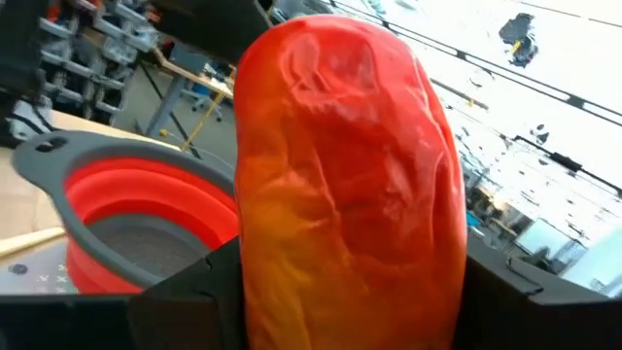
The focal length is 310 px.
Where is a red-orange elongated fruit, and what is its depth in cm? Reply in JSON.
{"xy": [351, 192], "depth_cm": 6.4}
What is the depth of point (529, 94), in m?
3.537
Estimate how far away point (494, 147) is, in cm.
377.9
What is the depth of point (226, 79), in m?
2.545
